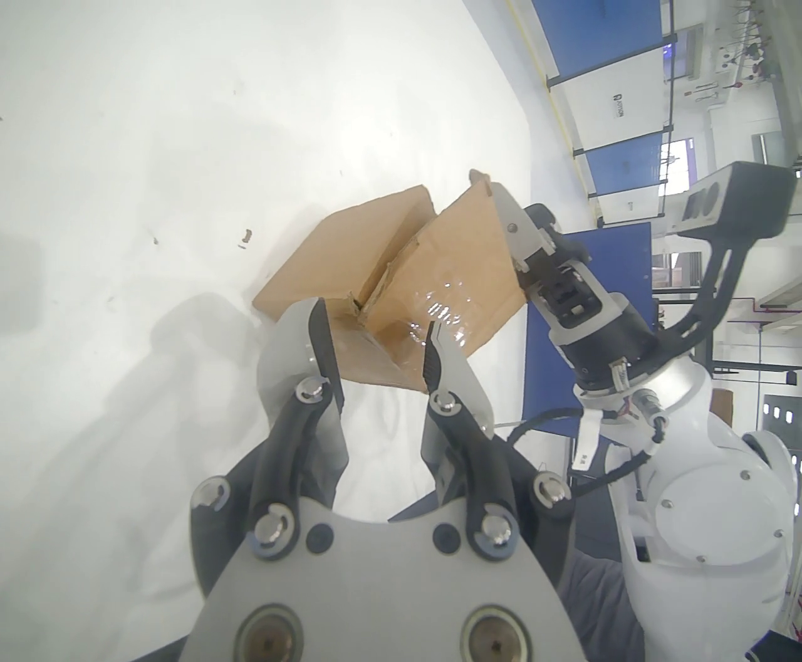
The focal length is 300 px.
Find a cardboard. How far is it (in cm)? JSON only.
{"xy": [388, 265], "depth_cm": 13.7}
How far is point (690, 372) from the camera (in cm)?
17.2
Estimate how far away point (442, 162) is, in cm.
31.9
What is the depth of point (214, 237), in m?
0.150
